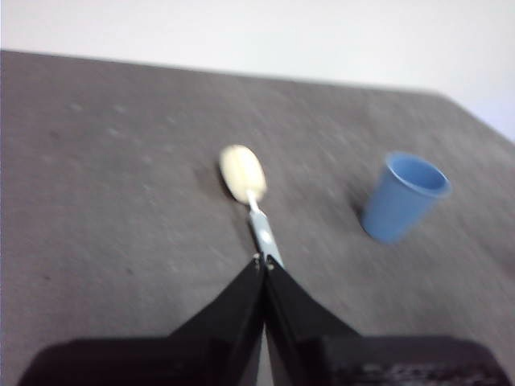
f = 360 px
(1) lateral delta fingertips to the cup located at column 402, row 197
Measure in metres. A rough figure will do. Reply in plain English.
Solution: To be in line with the cup located at column 402, row 197, the fingertips should slide 0.17 m right.
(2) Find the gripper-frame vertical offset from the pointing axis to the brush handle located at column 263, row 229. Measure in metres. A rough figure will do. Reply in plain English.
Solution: In gripper coordinates, the vertical correction needed to align with the brush handle located at column 263, row 229 is 0.12 m down.
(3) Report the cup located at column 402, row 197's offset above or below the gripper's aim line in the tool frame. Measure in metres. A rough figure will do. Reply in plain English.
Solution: In the end effector's frame, the vertical correction needed to align with the cup located at column 402, row 197 is 0.09 m down.
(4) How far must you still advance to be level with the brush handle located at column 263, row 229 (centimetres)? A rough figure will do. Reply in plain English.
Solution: The forward distance from the fingertips along the approach axis to the brush handle located at column 263, row 229 is 28 cm.
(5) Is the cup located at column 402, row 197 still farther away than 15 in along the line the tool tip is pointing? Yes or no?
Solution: no
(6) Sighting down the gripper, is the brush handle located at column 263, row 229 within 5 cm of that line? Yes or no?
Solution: no
